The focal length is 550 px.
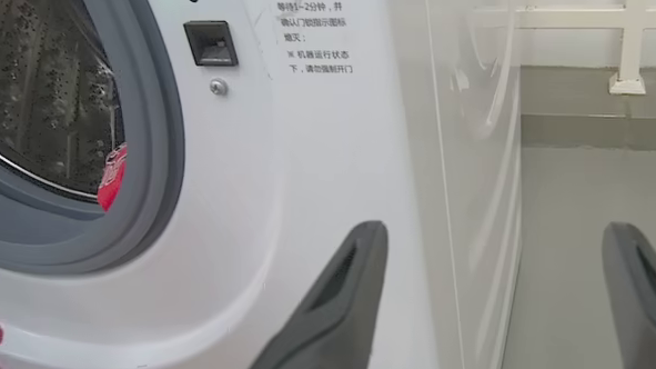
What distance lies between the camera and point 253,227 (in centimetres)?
35.2

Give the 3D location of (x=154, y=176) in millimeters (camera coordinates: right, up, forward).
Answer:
(-99, 5, 359)

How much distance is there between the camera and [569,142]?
3.557ft

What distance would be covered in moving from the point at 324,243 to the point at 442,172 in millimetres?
78

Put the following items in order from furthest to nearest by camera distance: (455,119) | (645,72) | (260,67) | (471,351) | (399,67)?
(645,72) → (471,351) → (455,119) → (260,67) → (399,67)

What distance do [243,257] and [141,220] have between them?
0.231 ft

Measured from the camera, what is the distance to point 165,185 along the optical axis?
1.187 ft

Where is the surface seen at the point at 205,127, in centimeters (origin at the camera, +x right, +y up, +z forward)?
(-6.4, 3.1, 32.6)

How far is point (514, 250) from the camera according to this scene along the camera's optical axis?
71.6 cm

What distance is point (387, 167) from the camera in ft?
0.879

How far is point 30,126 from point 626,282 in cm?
73.6

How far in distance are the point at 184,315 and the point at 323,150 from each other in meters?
0.212

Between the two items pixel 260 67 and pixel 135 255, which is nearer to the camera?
pixel 260 67

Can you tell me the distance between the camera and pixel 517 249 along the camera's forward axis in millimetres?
781

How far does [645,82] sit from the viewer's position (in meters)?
1.120

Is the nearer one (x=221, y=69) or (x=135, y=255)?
(x=221, y=69)

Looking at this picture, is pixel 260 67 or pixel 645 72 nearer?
pixel 260 67

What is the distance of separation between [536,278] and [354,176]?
0.591m

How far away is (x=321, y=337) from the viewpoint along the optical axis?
8.3cm

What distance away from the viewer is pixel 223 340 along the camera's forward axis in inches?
15.62

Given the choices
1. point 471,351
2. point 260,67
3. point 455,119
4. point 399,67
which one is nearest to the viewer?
point 399,67

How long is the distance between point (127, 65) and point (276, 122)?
92mm

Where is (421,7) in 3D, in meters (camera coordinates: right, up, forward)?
(0.044, 0.086, 0.261)
